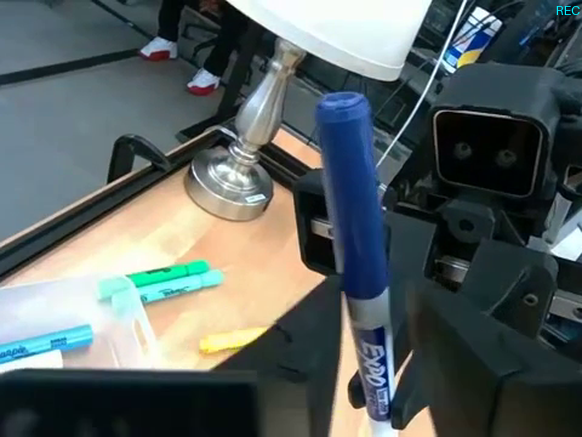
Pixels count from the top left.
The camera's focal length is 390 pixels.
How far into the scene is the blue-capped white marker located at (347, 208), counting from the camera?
0.09 m
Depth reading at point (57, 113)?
1.99 m
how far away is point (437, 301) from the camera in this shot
0.08 m
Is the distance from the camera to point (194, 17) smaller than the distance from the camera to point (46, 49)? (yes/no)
No
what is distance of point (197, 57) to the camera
2.93 m
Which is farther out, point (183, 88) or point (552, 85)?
Point (183, 88)
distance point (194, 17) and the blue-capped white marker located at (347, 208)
3.32 m
